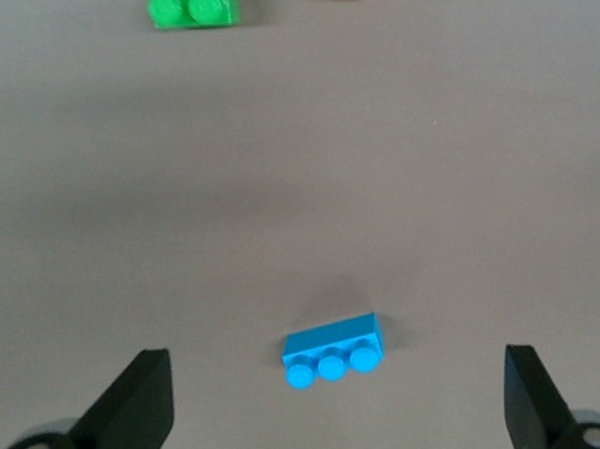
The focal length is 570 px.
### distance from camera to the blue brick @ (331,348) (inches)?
About 21.2 in

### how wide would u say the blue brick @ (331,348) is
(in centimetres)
About 5.6 cm

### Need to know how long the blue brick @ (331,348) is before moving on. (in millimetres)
About 99 mm

